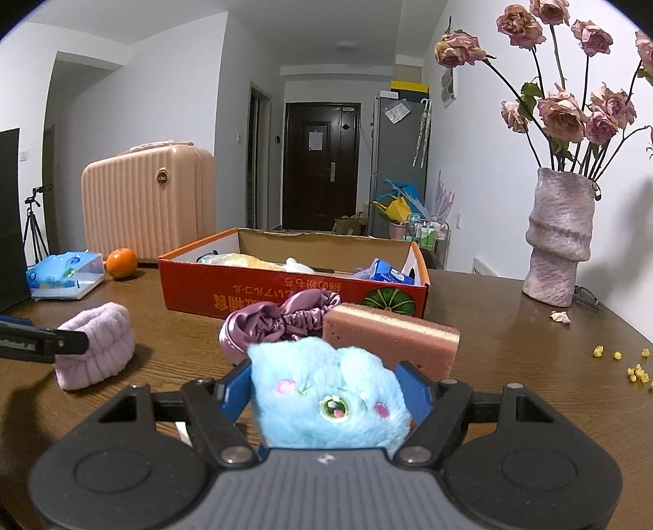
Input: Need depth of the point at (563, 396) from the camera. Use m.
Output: ~0.225 m.
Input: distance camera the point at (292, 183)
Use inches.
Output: ~183.3 in.
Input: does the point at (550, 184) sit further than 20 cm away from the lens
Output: Yes.
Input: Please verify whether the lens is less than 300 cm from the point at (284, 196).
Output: No.
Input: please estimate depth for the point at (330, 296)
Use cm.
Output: ~30.1 cm.
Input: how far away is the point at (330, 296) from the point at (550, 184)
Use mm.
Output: ~435 mm.
